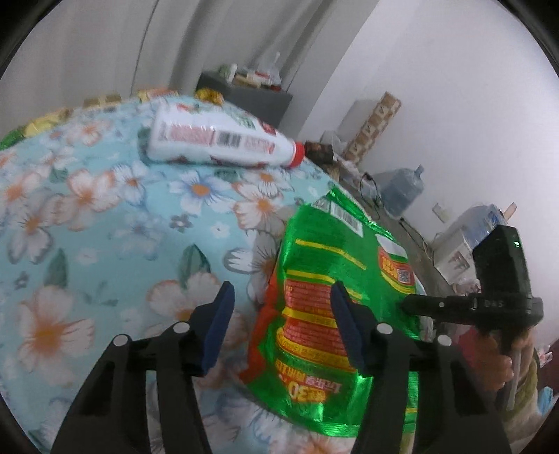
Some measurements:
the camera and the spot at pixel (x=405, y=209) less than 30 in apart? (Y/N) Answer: N
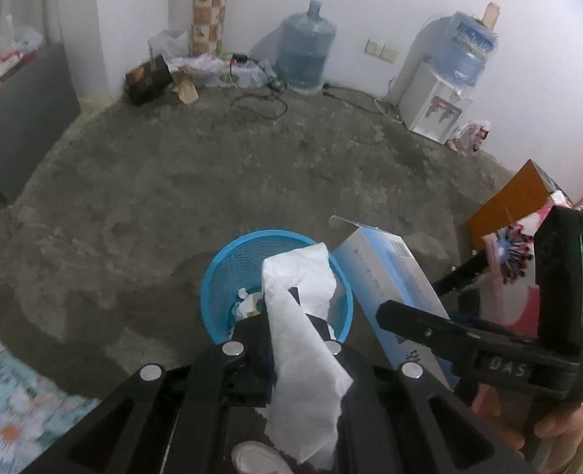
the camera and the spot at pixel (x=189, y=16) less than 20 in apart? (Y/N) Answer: N
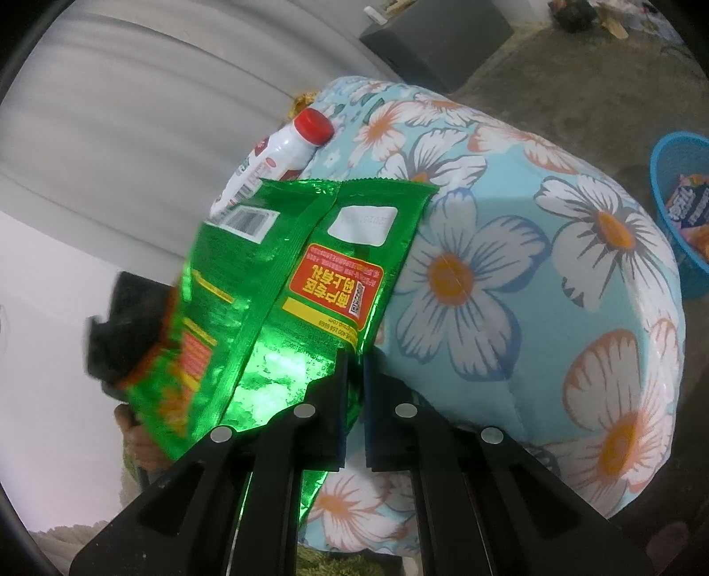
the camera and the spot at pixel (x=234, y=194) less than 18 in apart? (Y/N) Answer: Y
